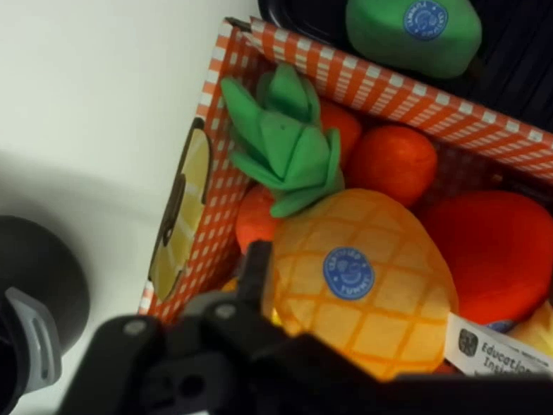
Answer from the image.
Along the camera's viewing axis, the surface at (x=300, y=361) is 91 mm out.
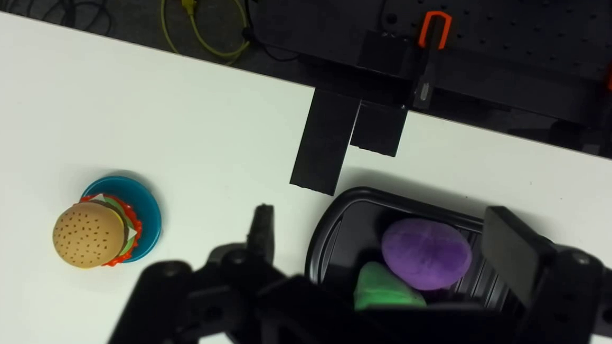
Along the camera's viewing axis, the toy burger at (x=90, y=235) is 387 mm out.
